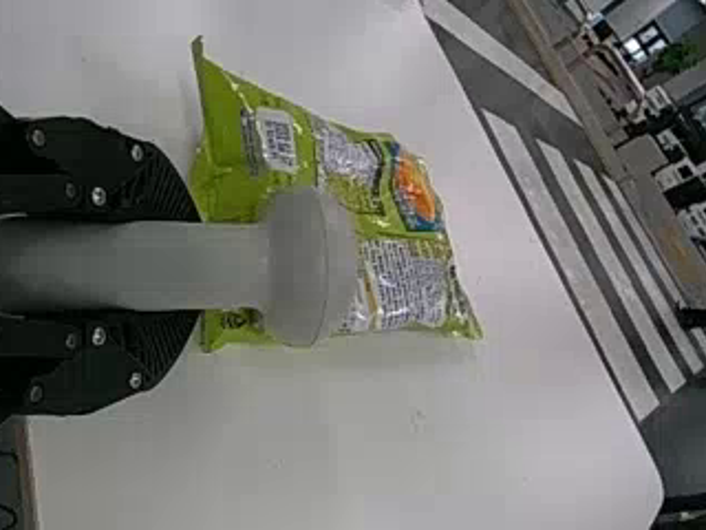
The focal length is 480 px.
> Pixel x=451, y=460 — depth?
I'd say 322 mm.
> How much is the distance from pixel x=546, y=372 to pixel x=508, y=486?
Approximately 158 mm.
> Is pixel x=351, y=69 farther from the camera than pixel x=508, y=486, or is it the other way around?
That would be pixel x=351, y=69.
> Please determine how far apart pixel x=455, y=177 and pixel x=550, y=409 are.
263 mm
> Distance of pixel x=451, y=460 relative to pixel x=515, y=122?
Around 4003 mm.
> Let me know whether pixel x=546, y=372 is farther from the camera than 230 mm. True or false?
True.
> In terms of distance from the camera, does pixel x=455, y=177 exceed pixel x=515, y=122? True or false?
False.
